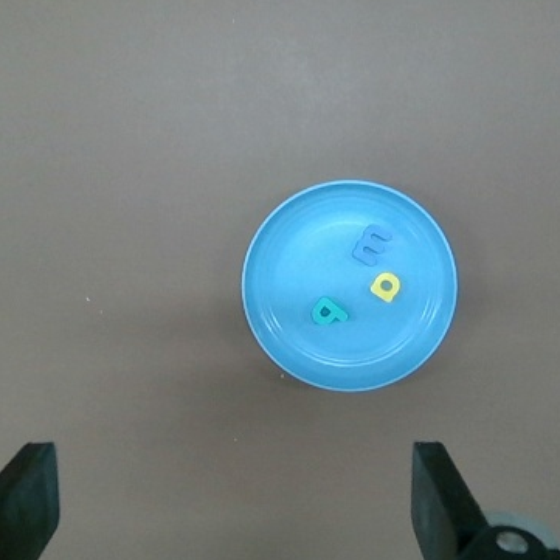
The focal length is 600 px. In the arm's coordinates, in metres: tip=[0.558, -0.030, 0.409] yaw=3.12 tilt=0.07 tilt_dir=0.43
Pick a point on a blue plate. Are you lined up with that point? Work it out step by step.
Blue plate: pixel (295, 261)
Where the gripper would land: (292, 242)
Error right in the picture ≈ 0.002 m
Error up in the picture ≈ -0.018 m
Picture right, in the arm's axes = (cos(yaw), sin(yaw)) = (cos(3.12), sin(3.12)) = (-1.000, 0.022)
Picture up, in the arm's axes = (-sin(yaw), cos(yaw)) = (-0.022, -1.000)
Move = error right * picture right + error up * picture up = 0.002 * (-1.000, 0.022) + (-0.018) * (-0.022, -1.000) = (-0.002, 0.018) m
Goal = tip + move = (0.558, -0.030) + (-0.002, 0.018) = (0.556, -0.012) m
Distance to move = sqrt((-0.002)^2 + 0.018^2) = 0.018 m
Lined up (within 0.02 m)? 0.018 < 0.02, so yes
